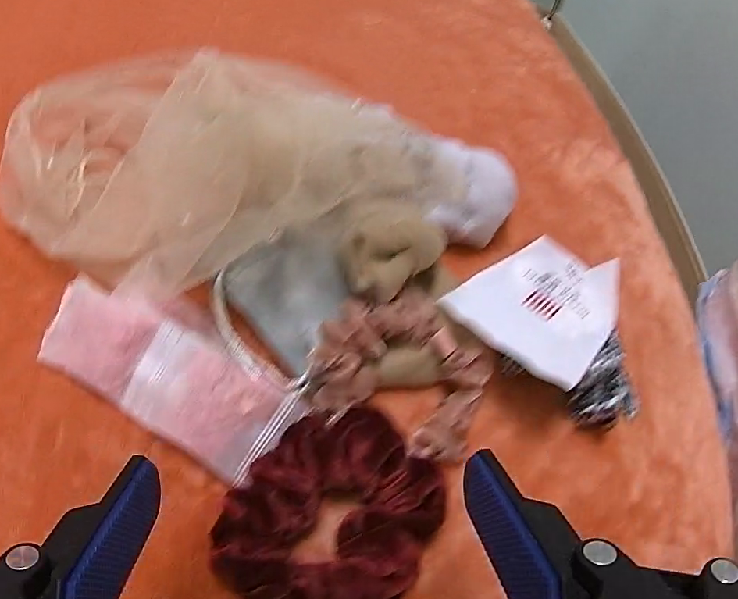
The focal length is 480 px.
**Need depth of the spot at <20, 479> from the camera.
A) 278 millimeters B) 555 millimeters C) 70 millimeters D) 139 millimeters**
D) 139 millimeters

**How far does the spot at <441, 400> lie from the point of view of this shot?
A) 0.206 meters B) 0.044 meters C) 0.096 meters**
A) 0.206 meters

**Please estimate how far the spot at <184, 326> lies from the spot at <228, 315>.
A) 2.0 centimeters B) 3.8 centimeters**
A) 2.0 centimeters

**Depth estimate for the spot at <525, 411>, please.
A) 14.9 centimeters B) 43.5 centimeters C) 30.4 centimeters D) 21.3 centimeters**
D) 21.3 centimeters

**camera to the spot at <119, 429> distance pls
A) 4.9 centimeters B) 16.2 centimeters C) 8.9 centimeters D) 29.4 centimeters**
B) 16.2 centimeters

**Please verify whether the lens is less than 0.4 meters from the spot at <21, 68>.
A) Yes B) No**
A) Yes

